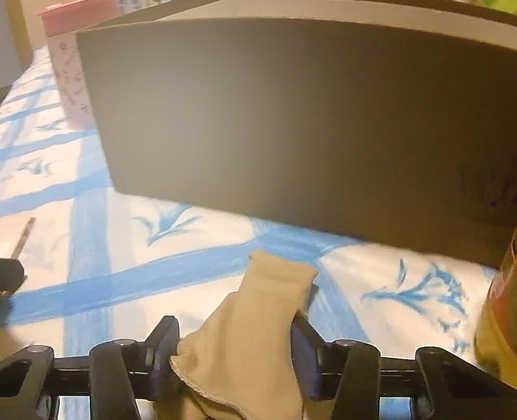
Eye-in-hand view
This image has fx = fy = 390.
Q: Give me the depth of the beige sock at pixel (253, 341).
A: 136 millimetres
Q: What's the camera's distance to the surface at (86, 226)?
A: 238 millimetres
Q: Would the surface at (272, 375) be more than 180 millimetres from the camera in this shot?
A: no
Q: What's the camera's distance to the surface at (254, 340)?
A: 136 millimetres
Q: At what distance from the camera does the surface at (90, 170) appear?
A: 299 millimetres
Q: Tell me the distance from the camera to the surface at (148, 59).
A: 194 millimetres
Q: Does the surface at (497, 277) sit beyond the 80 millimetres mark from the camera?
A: yes
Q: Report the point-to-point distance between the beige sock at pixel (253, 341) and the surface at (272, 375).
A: 15 millimetres
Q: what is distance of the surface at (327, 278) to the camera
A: 195 millimetres
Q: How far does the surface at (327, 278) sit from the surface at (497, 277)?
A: 86 millimetres
